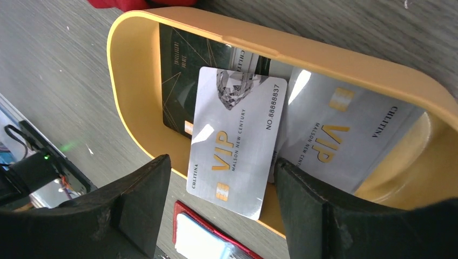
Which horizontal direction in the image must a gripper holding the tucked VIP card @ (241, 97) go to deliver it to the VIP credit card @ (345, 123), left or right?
right

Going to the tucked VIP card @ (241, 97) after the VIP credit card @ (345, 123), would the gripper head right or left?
left

